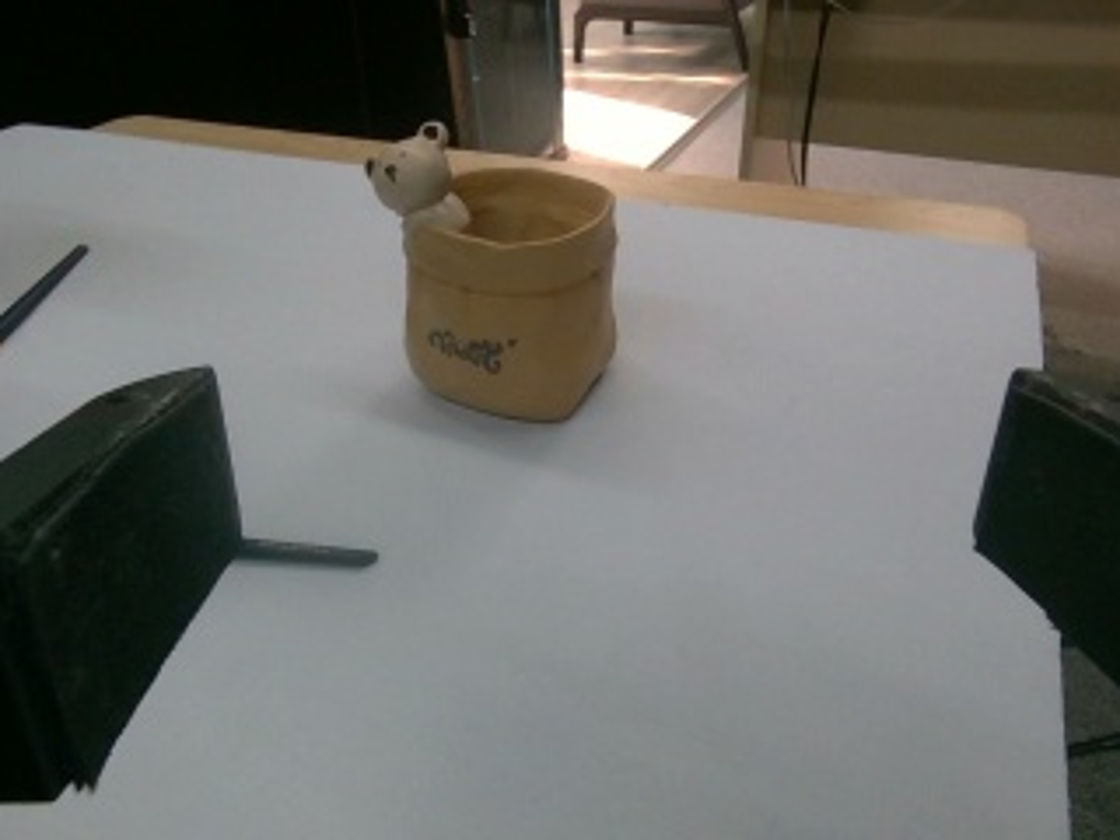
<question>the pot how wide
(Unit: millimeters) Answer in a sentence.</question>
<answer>The pot is roughly 75 mm across.</answer>
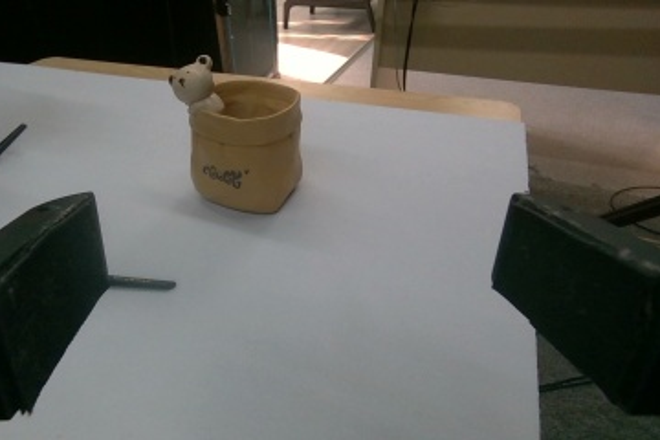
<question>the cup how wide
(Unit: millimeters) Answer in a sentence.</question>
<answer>The cup is roughly 77 mm across.</answer>
